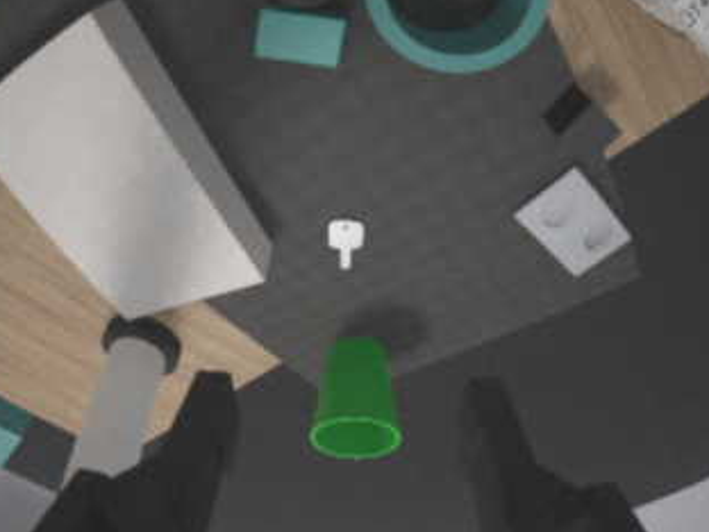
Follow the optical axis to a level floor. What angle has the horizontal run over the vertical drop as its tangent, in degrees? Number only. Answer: 43
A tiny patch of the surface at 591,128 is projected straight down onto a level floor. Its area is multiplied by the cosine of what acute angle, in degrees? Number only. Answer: 0
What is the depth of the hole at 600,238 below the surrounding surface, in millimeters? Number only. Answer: 8
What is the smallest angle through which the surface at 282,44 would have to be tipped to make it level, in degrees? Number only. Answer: 0
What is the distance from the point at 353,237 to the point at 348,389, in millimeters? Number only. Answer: 137
